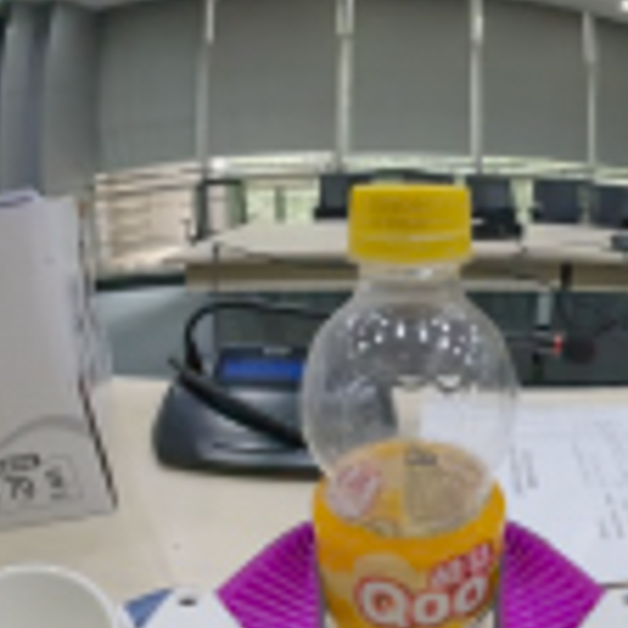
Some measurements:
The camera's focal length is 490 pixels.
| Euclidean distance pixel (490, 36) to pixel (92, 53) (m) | 4.14 |
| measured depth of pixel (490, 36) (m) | 4.26 |
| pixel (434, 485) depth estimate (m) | 0.11 |
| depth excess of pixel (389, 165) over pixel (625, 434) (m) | 4.38 |
